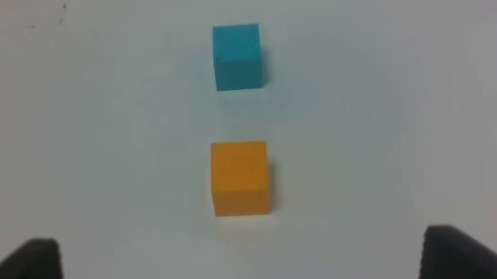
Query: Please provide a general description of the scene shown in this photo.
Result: Two plain blocks, one blue and one orange, rest apart from each other on a pale, smooth surface. Dark, blurred shapes, likely parts of the gripper, intrude at the lower left and lower right corners.
Query: How far is the orange at (241, 177) from where the picture was taken in cm? Round it. Use a full sentence.
Result: From the look of it, the orange at (241, 177) is 36 centimetres from the camera.
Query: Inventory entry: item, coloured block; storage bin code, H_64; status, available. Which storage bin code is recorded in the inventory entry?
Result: H_64
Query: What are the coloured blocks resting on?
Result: A pale, flat surface
Query: How should I move, left or right, to get my gripper in line with the orange at (241, 177)? Use a full sentence.
Result: In the photo, the orange at (241, 177) is found to the right of the gripper.
Query: How much more must the gripper move forward for its fingers to be level with the cyan-blue at (237, 57) in cm? Round it. Use a full sentence.
Result: Along where the gripper points, the separation between its tips and the cyan-blue at (237, 57) is 32 centimetres.
Query: The cyan-blue at (237, 57) sits on which side of the fingers, left or right? Use a full sentence.
Result: The side of the gripper that the cyan-blue at (237, 57) is on is the right.
